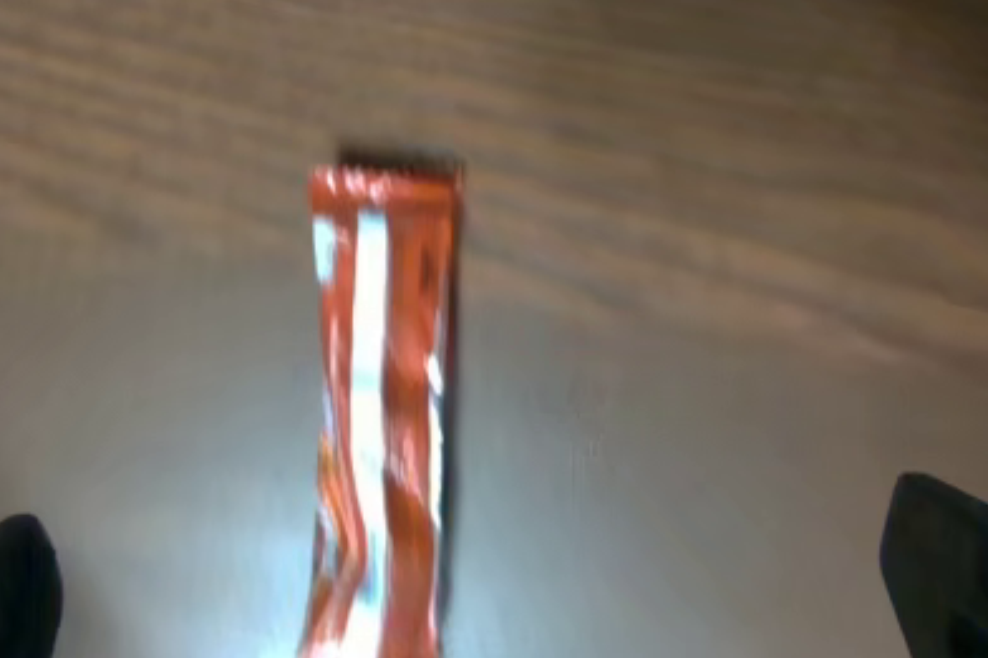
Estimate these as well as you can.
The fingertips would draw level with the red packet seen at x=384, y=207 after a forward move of 18.2 cm.
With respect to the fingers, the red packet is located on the left.
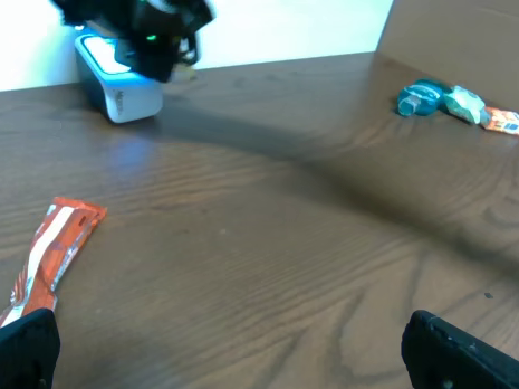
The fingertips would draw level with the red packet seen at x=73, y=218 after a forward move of 24.1 cm.
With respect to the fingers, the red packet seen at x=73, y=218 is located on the left.
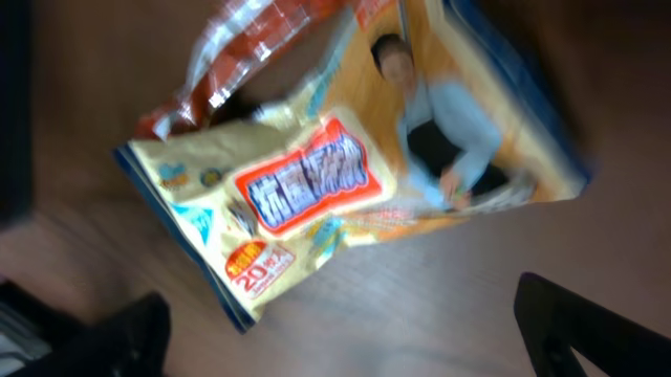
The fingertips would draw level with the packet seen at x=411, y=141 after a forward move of 6.4 cm.
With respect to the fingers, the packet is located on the right.
